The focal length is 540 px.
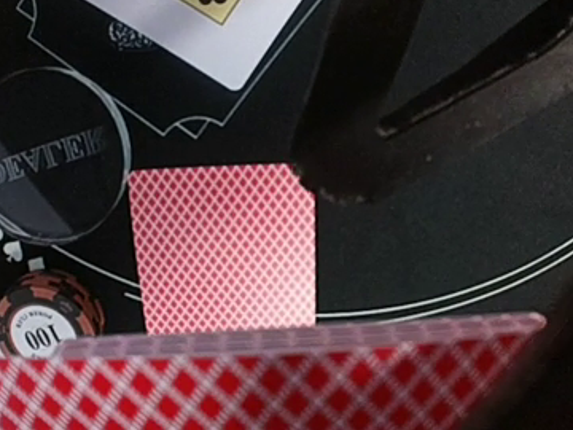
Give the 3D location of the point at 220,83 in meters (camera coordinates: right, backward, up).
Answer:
(-0.022, -0.170, 0.042)

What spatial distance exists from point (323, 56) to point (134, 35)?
110mm

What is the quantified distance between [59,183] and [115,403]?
0.459ft

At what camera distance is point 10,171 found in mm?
166

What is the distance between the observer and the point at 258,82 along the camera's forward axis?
0.560ft

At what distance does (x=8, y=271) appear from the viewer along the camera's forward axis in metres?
0.184

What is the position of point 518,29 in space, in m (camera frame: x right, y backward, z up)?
(0.041, -0.085, 0.033)

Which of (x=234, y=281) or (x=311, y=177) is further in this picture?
(x=234, y=281)

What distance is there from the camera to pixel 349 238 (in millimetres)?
189

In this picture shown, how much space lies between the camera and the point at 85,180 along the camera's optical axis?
0.554 feet

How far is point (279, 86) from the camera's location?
0.563 feet

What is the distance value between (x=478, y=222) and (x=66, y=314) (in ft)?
0.496

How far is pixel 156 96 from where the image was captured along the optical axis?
0.170 meters

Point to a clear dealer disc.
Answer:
[48, 155]

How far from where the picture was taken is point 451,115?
0.271 feet

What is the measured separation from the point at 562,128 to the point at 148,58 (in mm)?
150

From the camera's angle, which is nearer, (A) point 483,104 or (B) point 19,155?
(A) point 483,104

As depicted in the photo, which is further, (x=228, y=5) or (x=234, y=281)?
(x=234, y=281)

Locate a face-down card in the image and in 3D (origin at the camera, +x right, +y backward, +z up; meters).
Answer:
[222, 246], at (-0.022, -0.186, -0.011)
